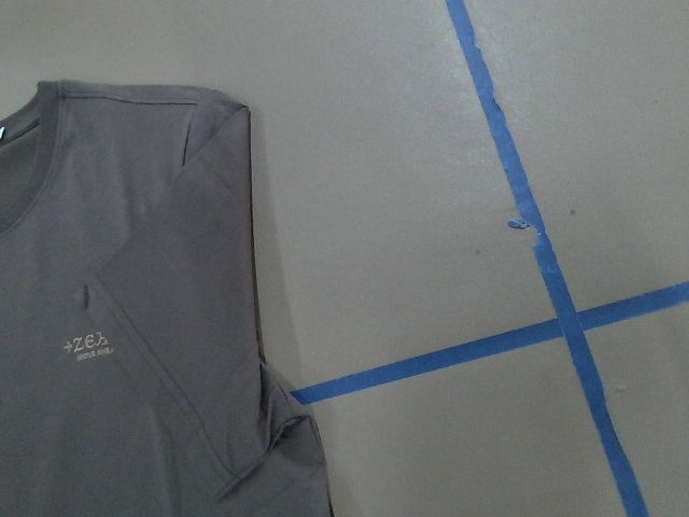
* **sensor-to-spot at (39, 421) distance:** 0.353m
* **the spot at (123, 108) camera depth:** 0.377m
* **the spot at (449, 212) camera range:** 0.295m
